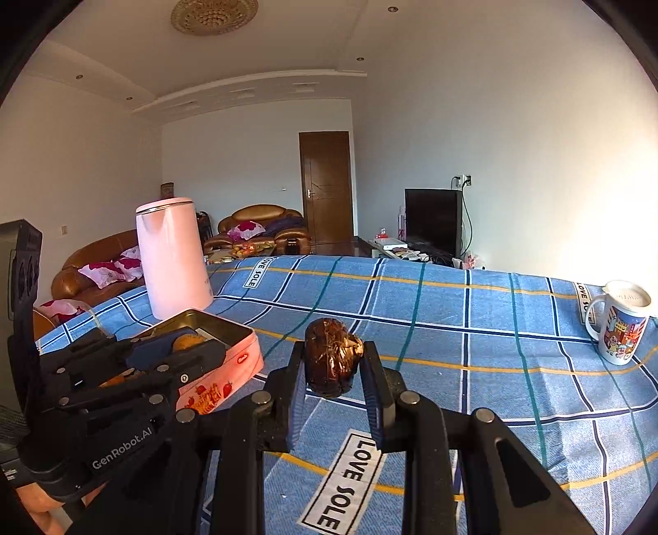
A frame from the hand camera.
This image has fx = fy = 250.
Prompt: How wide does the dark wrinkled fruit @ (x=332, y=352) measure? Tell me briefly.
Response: Somewhere near 0.9 inches.

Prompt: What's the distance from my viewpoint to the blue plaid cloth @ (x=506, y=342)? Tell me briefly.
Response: Somewhere near 10.7 inches.

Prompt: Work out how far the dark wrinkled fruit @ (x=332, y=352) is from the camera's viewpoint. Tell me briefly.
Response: 4.1 inches.

